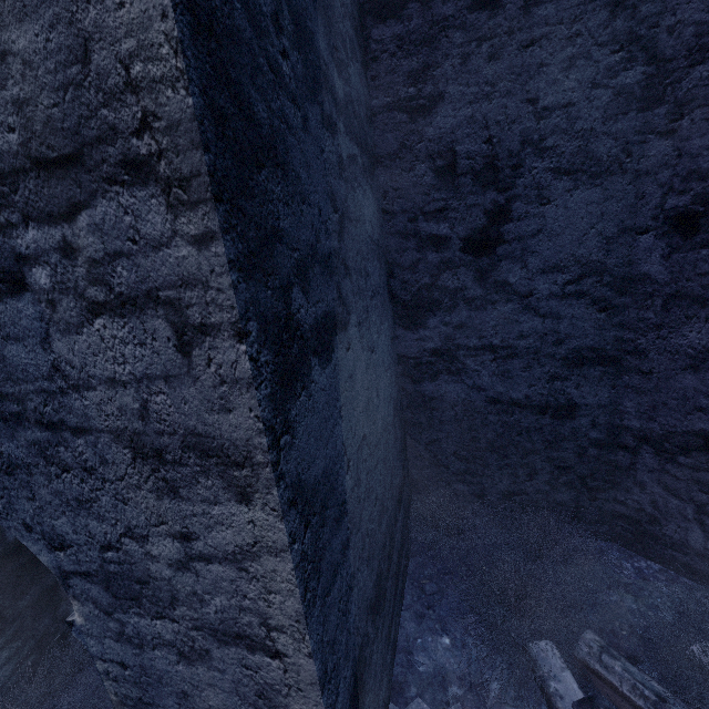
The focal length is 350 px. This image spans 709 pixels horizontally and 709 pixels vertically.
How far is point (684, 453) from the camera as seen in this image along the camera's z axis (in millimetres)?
2752

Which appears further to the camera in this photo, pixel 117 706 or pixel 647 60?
pixel 647 60

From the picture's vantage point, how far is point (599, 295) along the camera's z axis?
2842 millimetres

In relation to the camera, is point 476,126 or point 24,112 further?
point 476,126

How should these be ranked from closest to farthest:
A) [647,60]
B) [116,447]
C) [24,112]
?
[24,112] → [116,447] → [647,60]

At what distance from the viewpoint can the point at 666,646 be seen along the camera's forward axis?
2.28 meters

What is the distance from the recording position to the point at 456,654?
2584 millimetres

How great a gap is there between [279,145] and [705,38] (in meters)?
2.86

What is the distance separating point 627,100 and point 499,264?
1.32 meters

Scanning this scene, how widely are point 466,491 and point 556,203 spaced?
9.07ft

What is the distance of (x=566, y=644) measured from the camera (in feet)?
8.15

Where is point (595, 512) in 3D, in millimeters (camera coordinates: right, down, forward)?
(2277, 1492, 3350)

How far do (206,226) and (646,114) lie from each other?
3157mm

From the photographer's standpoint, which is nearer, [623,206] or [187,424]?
[187,424]

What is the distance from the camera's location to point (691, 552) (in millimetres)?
2881

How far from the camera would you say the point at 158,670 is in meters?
1.58

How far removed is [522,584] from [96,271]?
11.3 ft

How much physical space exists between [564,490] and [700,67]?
3.30 metres

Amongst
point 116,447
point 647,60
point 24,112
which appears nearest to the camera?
point 24,112

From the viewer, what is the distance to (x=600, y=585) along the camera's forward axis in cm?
297

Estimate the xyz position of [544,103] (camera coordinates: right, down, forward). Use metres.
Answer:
(1.39, -1.84, 2.59)

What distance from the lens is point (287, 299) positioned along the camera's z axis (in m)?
1.25

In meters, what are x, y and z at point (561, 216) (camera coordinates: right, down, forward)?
(1.61, -1.08, 2.76)
